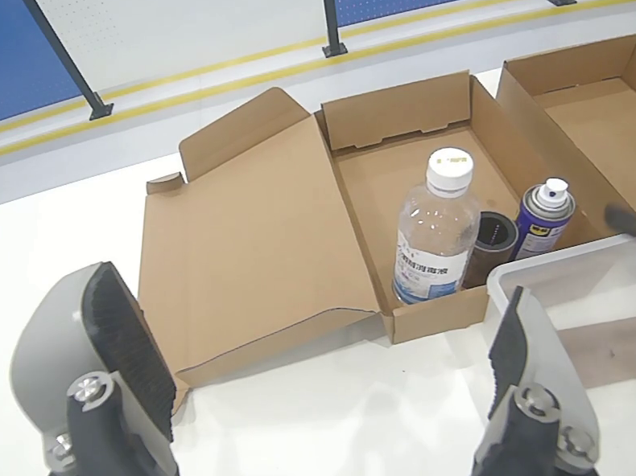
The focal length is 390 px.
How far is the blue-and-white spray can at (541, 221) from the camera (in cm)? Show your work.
Real size ~ 4.2 cm
Endpoints: (519, 209), (561, 232)
Size in pixels = sqrt((561 - 519)**2 + (232 - 209)**2) = 48 px
Depth = focal length * real size / size in pixels = 390 * 4.2 / 48 = 34.1 cm
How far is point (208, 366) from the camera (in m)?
0.348
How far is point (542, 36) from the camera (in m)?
2.072
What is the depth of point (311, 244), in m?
0.400
